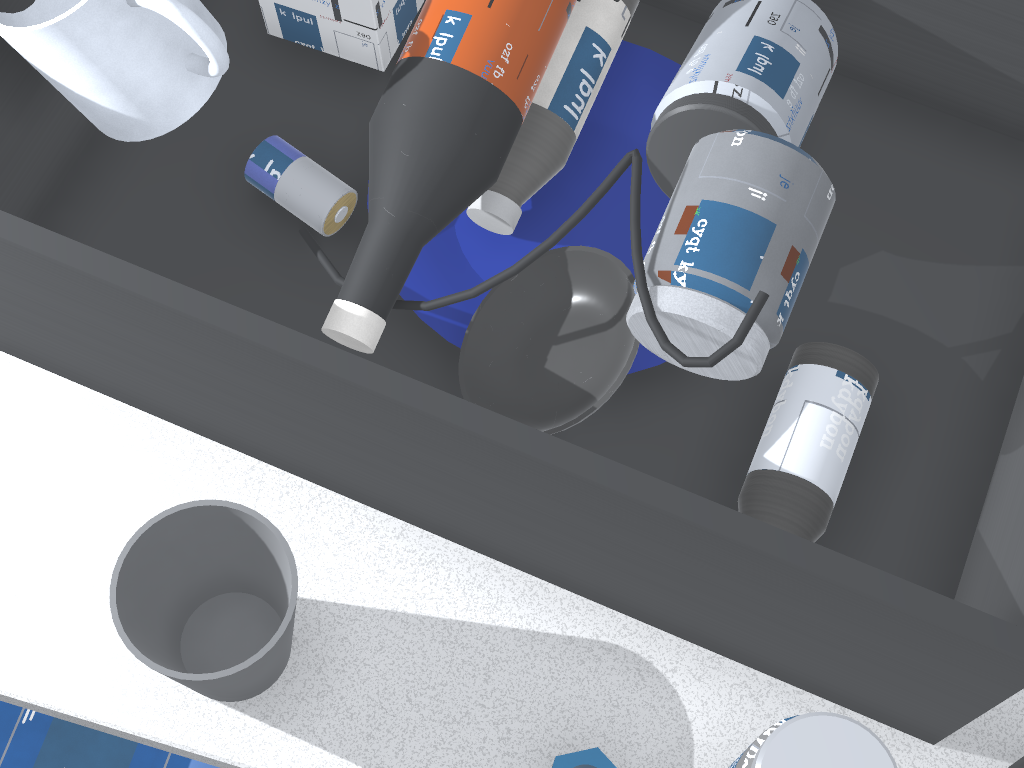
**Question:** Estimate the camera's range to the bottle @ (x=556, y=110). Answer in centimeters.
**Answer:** 86.6 cm.

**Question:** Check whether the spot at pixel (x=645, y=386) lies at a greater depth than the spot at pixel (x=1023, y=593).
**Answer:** Yes.

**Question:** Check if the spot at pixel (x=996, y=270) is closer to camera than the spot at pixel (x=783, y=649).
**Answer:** No.

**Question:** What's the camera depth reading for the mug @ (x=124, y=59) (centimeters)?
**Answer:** 75.4 cm.

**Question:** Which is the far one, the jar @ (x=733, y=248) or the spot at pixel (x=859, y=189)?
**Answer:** The spot at pixel (x=859, y=189).

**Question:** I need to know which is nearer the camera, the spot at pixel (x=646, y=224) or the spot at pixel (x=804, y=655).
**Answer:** The spot at pixel (x=804, y=655).

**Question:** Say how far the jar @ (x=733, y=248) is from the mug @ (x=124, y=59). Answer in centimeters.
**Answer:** 32.1 cm.

